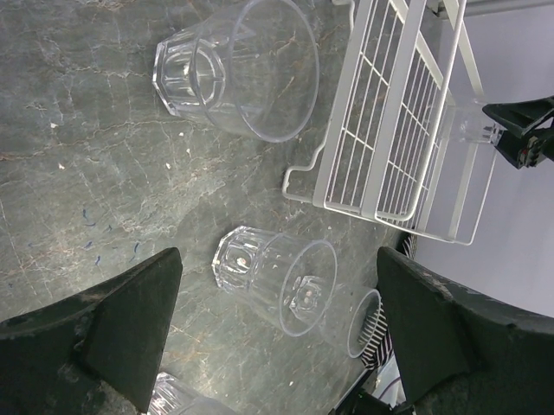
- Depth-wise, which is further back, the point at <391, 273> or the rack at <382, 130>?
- the rack at <382, 130>
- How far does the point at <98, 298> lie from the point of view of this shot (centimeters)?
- 8.7 centimetres
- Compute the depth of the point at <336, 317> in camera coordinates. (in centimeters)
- 38.4 centimetres
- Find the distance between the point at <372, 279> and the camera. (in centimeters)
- 63.9 centimetres
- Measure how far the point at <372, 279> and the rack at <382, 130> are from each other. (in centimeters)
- 40.4 centimetres
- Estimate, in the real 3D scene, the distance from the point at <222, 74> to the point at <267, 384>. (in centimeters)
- 38.2 centimetres
